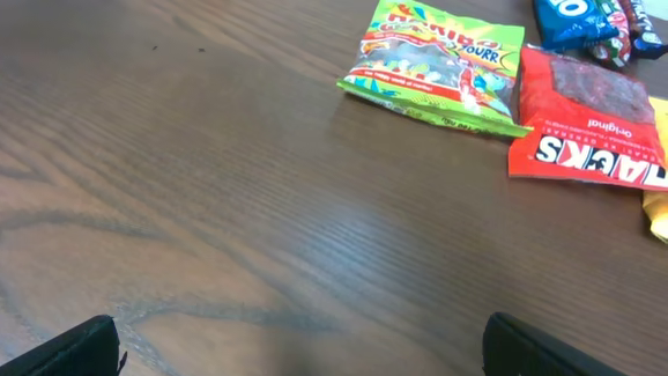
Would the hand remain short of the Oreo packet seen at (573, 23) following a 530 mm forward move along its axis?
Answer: No.
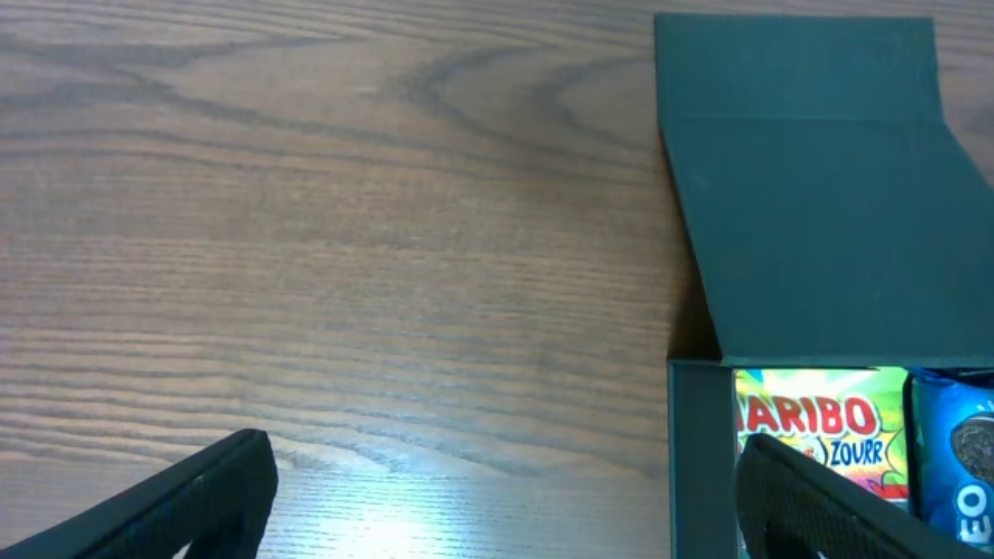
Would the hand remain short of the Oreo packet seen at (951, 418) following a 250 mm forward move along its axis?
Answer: No.
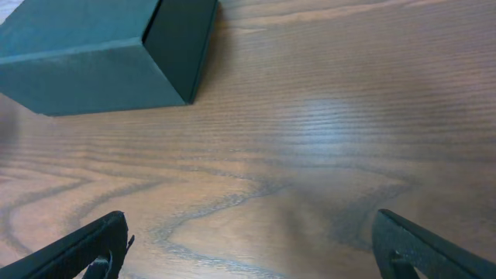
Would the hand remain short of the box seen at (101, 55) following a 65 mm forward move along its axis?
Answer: Yes.
